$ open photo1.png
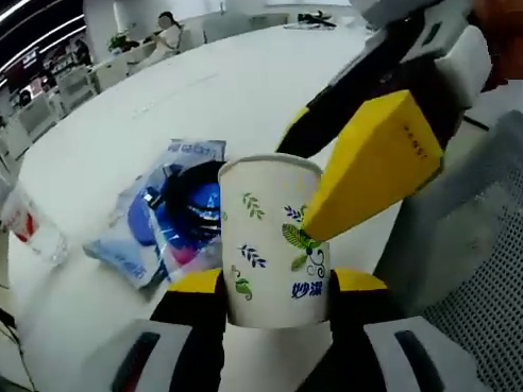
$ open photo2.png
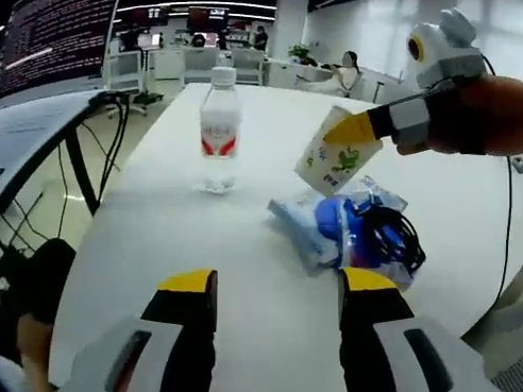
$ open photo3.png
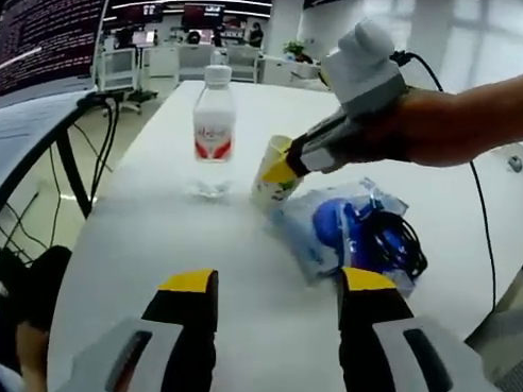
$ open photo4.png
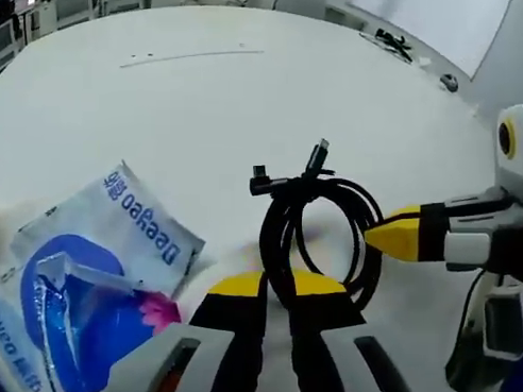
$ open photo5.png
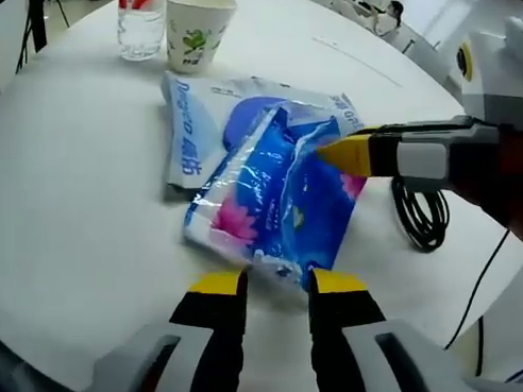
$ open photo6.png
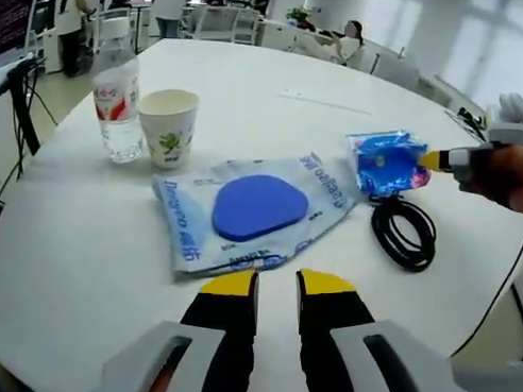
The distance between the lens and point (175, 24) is 73.3 inches.
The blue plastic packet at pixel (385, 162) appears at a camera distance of 11.6 inches.
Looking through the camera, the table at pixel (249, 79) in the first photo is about 20.9 inches away.
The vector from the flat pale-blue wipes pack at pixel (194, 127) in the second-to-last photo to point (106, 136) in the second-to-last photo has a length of 3.0 inches.
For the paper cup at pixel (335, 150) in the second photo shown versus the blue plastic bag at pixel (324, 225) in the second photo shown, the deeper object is the blue plastic bag.
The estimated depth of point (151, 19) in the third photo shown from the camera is 88.4 inches.
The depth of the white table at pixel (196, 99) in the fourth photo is 10.1 inches.
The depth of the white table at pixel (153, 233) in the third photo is 10.0 inches.
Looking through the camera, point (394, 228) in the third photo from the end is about 5.3 inches away.
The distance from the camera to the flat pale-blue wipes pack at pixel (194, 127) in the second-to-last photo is 6.4 inches.
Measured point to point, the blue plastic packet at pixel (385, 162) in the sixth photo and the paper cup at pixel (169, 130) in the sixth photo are 11.5 inches apart.
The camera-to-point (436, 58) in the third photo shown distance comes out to 73.8 inches.
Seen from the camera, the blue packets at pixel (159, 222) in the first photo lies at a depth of 8.8 inches.
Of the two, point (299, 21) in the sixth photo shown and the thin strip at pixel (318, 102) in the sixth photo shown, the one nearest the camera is the thin strip at pixel (318, 102) in the sixth photo shown.
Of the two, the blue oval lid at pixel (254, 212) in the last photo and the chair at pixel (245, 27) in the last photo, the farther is the chair.
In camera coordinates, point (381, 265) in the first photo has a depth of 7.2 inches.
